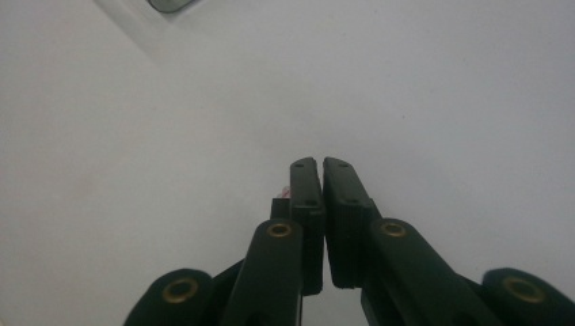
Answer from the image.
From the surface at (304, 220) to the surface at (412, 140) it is 12.3 cm.
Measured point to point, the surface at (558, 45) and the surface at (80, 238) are 31.7 cm apart.
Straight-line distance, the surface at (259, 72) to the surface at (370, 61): 7.2 cm.
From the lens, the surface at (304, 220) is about 7.5 cm away.
